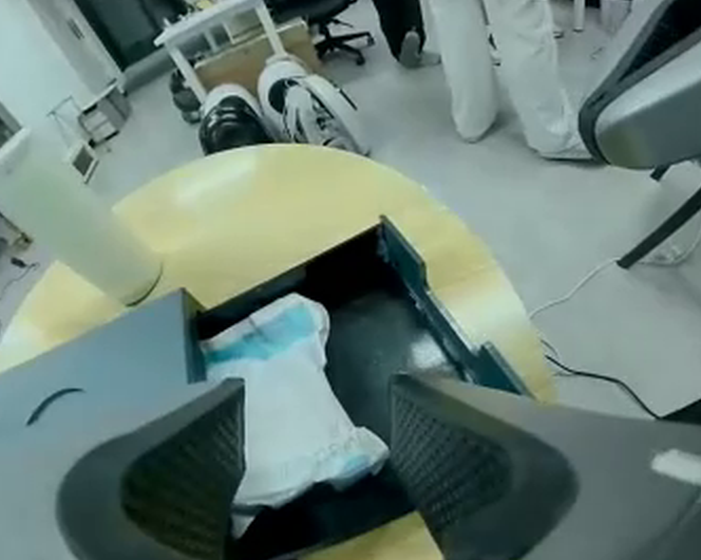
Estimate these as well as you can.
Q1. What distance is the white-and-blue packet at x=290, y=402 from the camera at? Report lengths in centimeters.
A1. 15 cm, roughly.

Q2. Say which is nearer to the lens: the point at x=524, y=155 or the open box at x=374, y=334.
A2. The open box at x=374, y=334 is in front.

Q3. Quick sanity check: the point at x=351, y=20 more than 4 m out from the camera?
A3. No

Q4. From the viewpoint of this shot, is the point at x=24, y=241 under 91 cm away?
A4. No

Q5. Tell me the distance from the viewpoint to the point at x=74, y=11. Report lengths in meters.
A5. Maybe 2.38 m.

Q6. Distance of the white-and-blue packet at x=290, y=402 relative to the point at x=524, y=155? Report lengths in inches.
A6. Straight line: 56 in.

